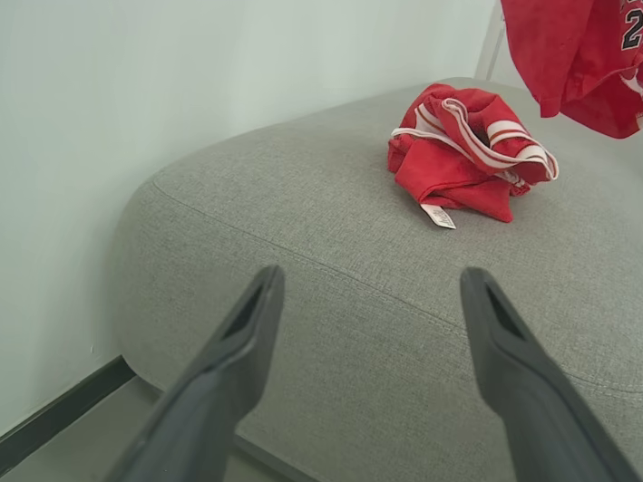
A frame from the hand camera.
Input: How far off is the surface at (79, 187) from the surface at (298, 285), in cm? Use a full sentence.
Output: The distance from the surface at (298, 285) to the surface at (79, 187) is 26.4cm.
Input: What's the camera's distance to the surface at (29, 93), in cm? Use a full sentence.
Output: From the viewpoint of this photo, the surface at (29, 93) is 39.8cm away.
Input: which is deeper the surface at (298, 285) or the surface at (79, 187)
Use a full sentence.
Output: In terms of distance to the camera, between the surface at (298, 285) and the surface at (79, 187) the larger belongs to the surface at (79, 187).
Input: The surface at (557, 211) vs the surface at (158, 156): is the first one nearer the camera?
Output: Yes.
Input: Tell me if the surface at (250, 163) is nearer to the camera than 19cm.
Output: No.
